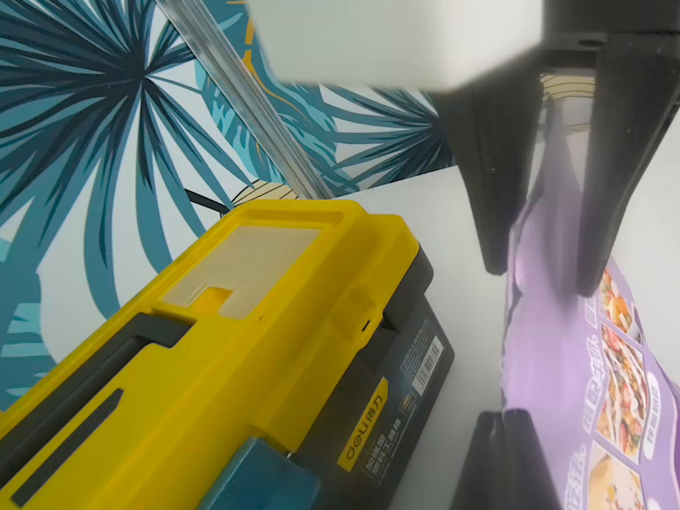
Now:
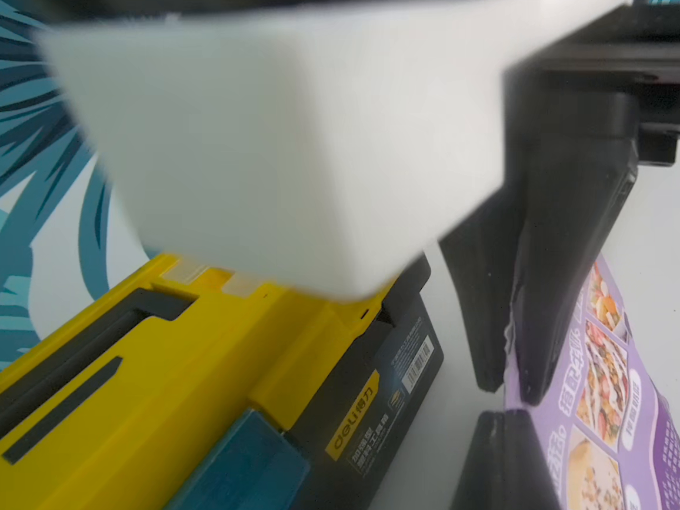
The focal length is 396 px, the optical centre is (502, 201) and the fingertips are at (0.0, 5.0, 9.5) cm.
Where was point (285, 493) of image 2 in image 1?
out of view
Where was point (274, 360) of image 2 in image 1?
[274, 384]
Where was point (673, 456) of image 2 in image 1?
out of view
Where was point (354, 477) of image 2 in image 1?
[369, 487]
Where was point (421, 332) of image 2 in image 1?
[428, 333]
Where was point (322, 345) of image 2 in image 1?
[323, 363]
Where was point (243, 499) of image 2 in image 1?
out of view
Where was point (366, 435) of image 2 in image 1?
[378, 442]
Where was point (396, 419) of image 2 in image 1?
[408, 422]
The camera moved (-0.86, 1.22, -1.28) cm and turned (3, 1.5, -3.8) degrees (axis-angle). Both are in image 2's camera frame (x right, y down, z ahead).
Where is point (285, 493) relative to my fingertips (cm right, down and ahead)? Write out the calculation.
Same point in image 1: out of view, so can't triangulate
Depth by eye ≈ 20.7 cm
Right of the camera ≈ -11.4 cm
Down from the camera ≈ 14.4 cm
From the fingertips = (right, down, depth) − fingertips = (-11.4, 14.4, 20.7) − (0.0, 5.0, 9.5) = (-11.4, 9.4, 11.2) cm
Is that point where the fingertips would close? no
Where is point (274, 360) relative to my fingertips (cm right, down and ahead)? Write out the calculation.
Same point in image 1: (274, 384)
Lens distortion: small
With the camera's turn undone = (274, 384) rotated by (-3, -1.5, 3.8) degrees = (241, 396)
Parallax in y = 396 − 360 = 36 px
Pixels from centre = 396 − 201 = 195 px
Depth = (focal length × move down − pixels from centre × move ahead) / parallax = (396 × 1.22 − 195 × (-1.28)) / 36 = (483.12 − (-249.6)) / 36 = 732.72 / 36 = 20.4 cm
Right of the camera ≈ -11.8 cm
Down from the camera ≈ 7.7 cm
From the fingertips = (right, down, depth) − fingertips = (-11.8, 7.7, 20.4) − (0.0, 5.0, 9.5) = (-11.8, 2.7, 10.9) cm
Is that point where the fingertips would close? no
